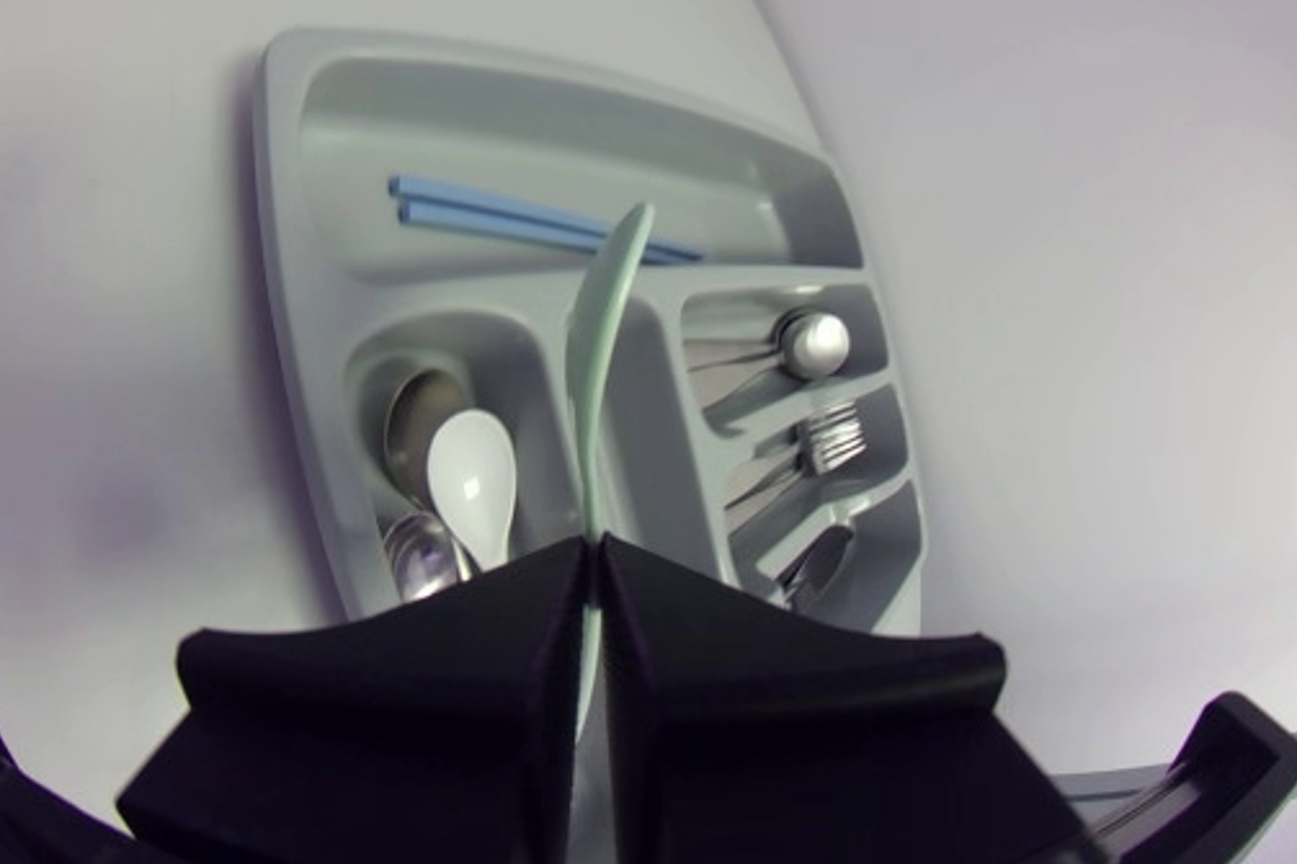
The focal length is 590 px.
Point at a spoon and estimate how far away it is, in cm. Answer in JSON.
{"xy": [473, 450], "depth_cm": 16.3}
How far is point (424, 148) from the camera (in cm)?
18.8
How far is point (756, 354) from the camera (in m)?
0.322
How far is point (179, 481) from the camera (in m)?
0.119
